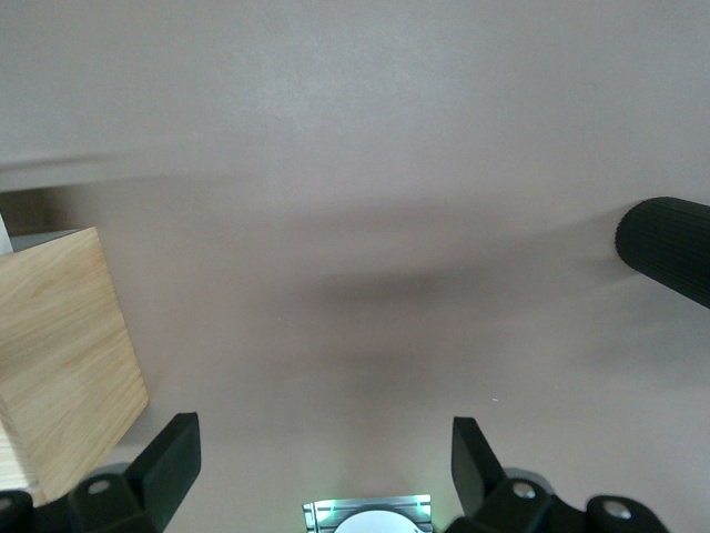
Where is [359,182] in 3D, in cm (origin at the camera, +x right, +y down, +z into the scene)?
(0.3, -10.1, 50.9)

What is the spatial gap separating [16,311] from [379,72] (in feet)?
1.437

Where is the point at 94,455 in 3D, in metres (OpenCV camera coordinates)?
(-0.300, 0.214, 0.486)

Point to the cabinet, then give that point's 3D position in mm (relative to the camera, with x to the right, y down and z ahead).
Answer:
(61, 344), at (-317, 82, 455)

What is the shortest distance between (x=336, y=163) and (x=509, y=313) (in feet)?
0.960

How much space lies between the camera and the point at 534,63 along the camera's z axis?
467 millimetres

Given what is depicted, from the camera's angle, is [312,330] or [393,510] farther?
[393,510]

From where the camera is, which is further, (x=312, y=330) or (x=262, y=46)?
(x=312, y=330)

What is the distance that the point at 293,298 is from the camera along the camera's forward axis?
55.6 cm

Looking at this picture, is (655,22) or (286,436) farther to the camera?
(286,436)

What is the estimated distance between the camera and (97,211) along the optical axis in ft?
1.718

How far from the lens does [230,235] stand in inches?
20.91

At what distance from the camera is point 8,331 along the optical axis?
392 millimetres

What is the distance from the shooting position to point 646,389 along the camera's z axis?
59.2cm

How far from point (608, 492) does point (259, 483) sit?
53.4 centimetres

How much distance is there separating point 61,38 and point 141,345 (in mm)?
376

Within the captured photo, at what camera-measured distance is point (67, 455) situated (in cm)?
44.7

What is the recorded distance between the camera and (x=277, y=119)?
0.488 metres
